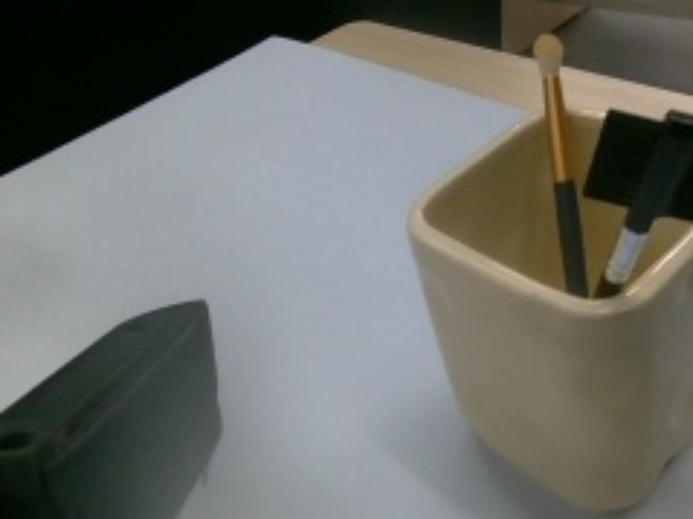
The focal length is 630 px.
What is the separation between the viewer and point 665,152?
10.9 centimetres

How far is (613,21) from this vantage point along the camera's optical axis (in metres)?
1.953

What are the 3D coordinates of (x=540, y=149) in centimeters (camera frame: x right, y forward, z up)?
(6.9, 21.8, 3.9)

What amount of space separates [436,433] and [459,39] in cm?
117.0

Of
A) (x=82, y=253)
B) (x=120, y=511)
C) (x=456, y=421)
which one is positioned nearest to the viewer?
(x=120, y=511)

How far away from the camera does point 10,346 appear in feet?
1.277

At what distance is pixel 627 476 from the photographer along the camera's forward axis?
0.188m

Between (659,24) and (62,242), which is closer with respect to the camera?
(62,242)

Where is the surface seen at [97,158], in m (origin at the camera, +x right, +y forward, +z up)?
(-0.197, 0.551, 0.081)

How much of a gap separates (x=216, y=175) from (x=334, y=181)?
99 millimetres

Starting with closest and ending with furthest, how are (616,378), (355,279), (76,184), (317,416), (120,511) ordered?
(120,511)
(616,378)
(317,416)
(355,279)
(76,184)

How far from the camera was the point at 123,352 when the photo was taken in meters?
0.082

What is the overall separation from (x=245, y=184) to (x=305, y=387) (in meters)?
0.199

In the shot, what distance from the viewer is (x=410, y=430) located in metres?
0.261

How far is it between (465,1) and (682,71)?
775 mm

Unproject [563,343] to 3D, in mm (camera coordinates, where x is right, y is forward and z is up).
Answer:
(54, 150, -21)

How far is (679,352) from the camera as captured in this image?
16.4 cm

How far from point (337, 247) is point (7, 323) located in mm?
203

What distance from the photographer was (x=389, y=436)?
0.863ft

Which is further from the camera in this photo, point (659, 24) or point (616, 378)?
point (659, 24)

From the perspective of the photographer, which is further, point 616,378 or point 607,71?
point 607,71

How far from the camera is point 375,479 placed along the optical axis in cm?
25.0

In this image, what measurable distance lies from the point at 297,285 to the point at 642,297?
0.236 m
